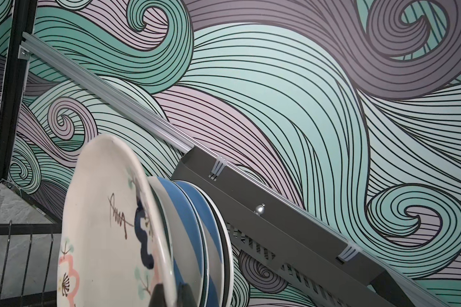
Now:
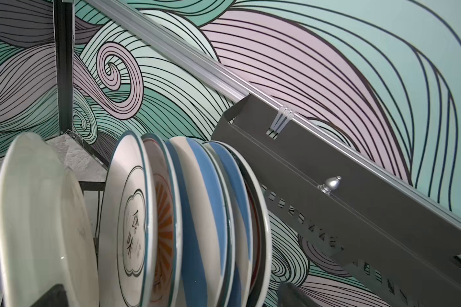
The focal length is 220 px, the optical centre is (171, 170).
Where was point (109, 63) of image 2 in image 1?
[62, 115]
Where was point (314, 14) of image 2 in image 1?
[233, 95]
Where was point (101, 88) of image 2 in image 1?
[50, 137]
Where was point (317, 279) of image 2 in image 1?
[257, 301]
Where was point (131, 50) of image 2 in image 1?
[87, 106]
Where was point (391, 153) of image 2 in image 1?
[291, 189]
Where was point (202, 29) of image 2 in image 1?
[154, 96]
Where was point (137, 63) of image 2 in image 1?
[93, 117]
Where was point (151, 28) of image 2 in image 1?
[109, 89]
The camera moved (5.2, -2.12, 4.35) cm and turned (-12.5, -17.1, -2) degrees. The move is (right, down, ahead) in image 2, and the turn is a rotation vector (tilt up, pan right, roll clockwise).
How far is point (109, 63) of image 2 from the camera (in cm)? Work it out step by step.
Match in image 1: (62, 115)
Lens distortion: small, but non-square pixels can throw off triangulation
Estimated depth ≈ 54.2 cm
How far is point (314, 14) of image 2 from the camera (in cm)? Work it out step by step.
Match in image 1: (233, 95)
Lens distortion: small, but non-square pixels can throw off triangulation
Estimated depth ≈ 29.2 cm
